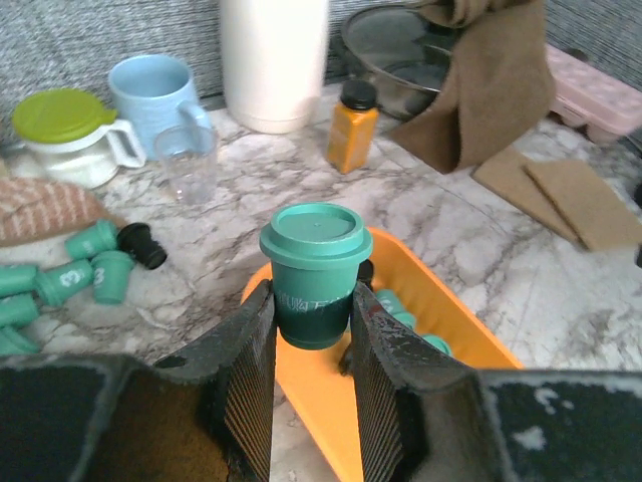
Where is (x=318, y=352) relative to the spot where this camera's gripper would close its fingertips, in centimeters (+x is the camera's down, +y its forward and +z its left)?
(8.2, 20.5, -0.4)

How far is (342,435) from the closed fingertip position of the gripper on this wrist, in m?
0.22

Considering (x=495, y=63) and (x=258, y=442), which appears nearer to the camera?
(x=258, y=442)

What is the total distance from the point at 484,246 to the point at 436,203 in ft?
0.26

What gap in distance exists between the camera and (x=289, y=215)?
0.13 meters

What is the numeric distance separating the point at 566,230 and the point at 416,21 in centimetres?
37.4

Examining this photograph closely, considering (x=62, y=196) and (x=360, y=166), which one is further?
(x=360, y=166)

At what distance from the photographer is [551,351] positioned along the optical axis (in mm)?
387

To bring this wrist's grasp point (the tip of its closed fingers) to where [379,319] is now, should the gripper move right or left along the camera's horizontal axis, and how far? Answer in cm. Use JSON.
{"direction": "right", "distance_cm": 2.2}

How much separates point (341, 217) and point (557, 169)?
1.712 ft

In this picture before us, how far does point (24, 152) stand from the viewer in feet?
1.51

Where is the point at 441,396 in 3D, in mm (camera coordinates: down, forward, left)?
(16, 41, -13)

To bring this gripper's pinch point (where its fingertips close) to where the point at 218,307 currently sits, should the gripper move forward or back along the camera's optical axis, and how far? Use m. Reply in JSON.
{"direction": "forward", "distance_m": 0.224}

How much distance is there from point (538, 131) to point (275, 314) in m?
0.65

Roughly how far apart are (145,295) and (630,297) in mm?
522

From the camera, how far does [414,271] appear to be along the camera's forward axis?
14.00 inches

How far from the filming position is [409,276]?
0.36 metres

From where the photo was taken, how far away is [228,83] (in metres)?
0.51

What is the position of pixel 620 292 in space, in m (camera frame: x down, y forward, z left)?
(0.057, 0.443, -0.342)

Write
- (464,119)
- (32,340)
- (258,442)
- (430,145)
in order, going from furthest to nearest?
(430,145) > (464,119) > (32,340) > (258,442)

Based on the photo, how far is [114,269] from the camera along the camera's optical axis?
1.161 ft

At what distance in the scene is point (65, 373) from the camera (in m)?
0.03

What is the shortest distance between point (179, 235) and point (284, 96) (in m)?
0.22

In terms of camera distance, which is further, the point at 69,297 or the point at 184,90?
the point at 184,90

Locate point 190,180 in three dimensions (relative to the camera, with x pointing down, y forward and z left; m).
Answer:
(-0.067, 0.425, 0.141)

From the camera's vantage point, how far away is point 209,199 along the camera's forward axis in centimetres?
45.2

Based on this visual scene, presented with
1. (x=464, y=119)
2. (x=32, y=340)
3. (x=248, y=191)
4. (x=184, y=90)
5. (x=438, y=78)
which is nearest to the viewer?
(x=32, y=340)
